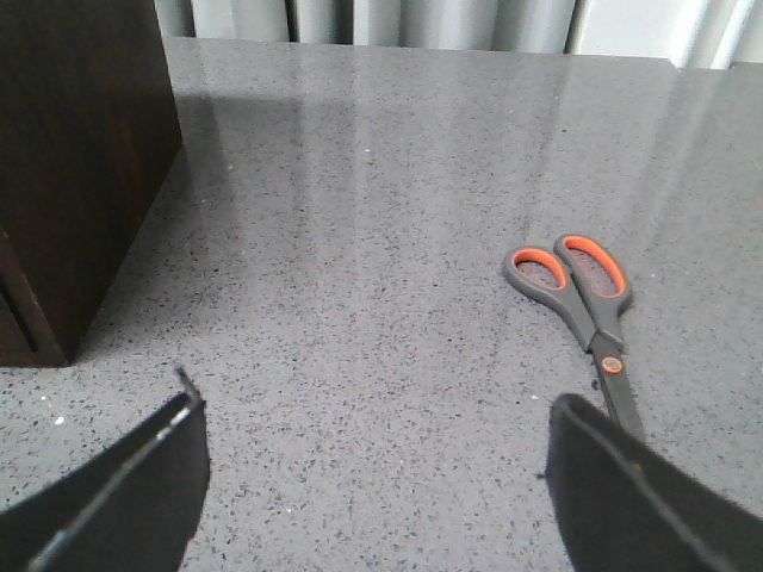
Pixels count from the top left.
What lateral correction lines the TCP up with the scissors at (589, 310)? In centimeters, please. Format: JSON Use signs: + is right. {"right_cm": 13.0}
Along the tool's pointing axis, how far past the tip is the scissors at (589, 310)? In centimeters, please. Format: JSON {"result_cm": 23.5}
